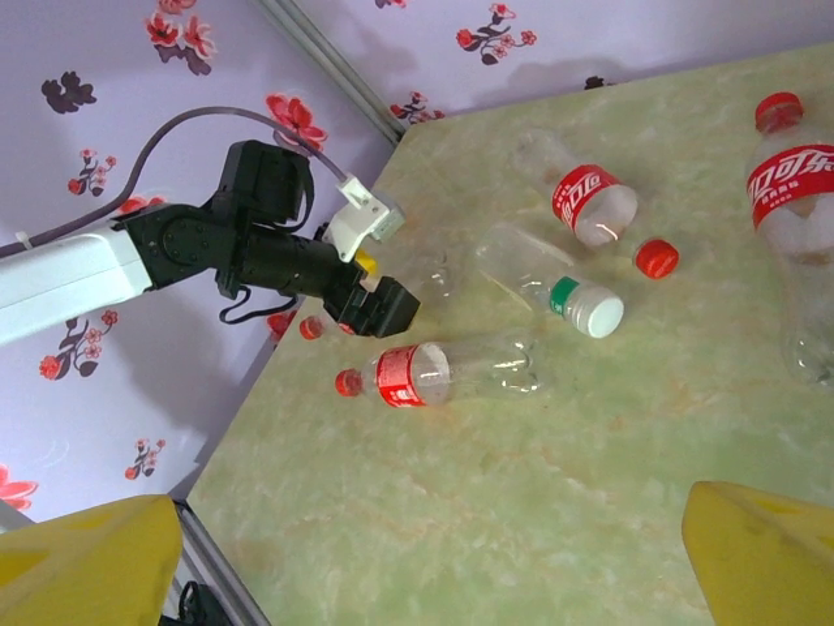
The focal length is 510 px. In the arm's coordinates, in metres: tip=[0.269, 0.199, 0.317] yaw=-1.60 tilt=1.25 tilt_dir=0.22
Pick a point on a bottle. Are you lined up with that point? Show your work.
Bottle: pixel (589, 198)
Going straight down, the gripper lands: below the image
Offset right in the image ≈ 0.014 m
Offset up in the image ≈ 0.340 m
Image right, in the arm's axes = (cos(yaw), sin(yaw)) = (cos(-1.60), sin(-1.60)) = (-0.029, -1.000)
Image up, in the arm's axes = (-sin(yaw), cos(yaw)) = (1.000, -0.029)
Move = offset right × image right + offset up × image up = 0.014 × (-0.029, -1.000) + 0.340 × (1.000, -0.029) = (0.340, -0.024) m
Goal = tip + move = (0.269, 0.199) + (0.340, -0.024) = (0.609, 0.175) m
Length of the move = √(0.340² + (-0.024)²) = 0.341 m
Lined up (within 0.02 m)? 0.341 ≥ 0.02, so no
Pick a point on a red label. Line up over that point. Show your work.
Red label: pixel (800, 172)
Going straight down, the gripper lands: below the image
Offset right in the image ≈ 0.144 m
Offset up in the image ≈ 0.256 m
Image right, in the arm's axes = (cos(yaw), sin(yaw)) = (cos(-1.60), sin(-1.60)) = (-0.029, -1.000)
Image up, in the arm's axes = (-sin(yaw), cos(yaw)) = (1.000, -0.029)
Move = offset right × image right + offset up × image up = 0.144 × (-0.029, -1.000) + 0.256 × (1.000, -0.029) = (0.252, -0.151) m
Goal = tip + move = (0.269, 0.199) + (0.252, -0.151) = (0.521, 0.048) m
Length of the move = √(0.252² + (-0.151)²) = 0.294 m
Lined up before moving (within 0.02 m)? 0.294 ≥ 0.02, so no
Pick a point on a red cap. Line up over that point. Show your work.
Red cap: pixel (656, 260)
Going straight down, the gripper lands: below the image
Offset right in the image ≈ 0.040 m
Offset up in the image ≈ 0.263 m
Image right, in the arm's axes = (cos(yaw), sin(yaw)) = (cos(-1.60), sin(-1.60)) = (-0.029, -1.000)
Image up, in the arm's axes = (-sin(yaw), cos(yaw)) = (1.000, -0.029)
Move = offset right × image right + offset up × image up = 0.040 × (-0.029, -1.000) + 0.263 × (1.000, -0.029) = (0.262, -0.048) m
Goal = tip + move = (0.269, 0.199) + (0.262, -0.048) = (0.531, 0.151) m
Length of the move = √(0.262² + (-0.048)²) = 0.266 m
Lined up before moving (within 0.02 m)? 0.266 ≥ 0.02, so no
